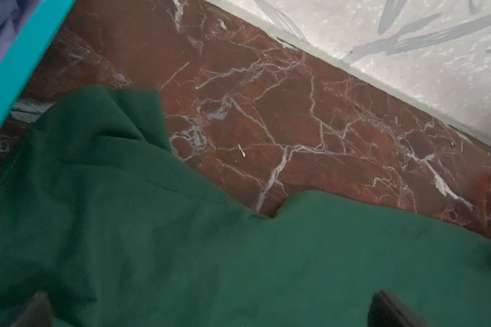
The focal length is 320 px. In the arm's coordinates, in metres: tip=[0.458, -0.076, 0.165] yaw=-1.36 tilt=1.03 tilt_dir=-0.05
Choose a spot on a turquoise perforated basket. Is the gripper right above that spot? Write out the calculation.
Turquoise perforated basket: at (3, 89)
Going straight down, the gripper lands at: (119, 320)
Gap right in the picture ~ -0.079 m
Gap up in the picture ~ 0.083 m
Picture right, in the arm's axes = (cos(yaw), sin(yaw)) = (cos(-1.36), sin(-1.36)) = (0.209, -0.978)
Picture up, in the arm's axes = (-sin(yaw), cos(yaw)) = (0.978, 0.209)
Move = gap right * picture right + gap up * picture up = -0.079 * (0.209, -0.978) + 0.083 * (0.978, 0.209) = (0.065, 0.095) m
Goal = tip + move = (0.458, -0.076) + (0.065, 0.095) = (0.523, 0.019) m
Length of the move = sqrt(0.065**2 + 0.095**2) = 0.115 m
Lined up (within 0.02 m)? 0.115 >= 0.02, so no
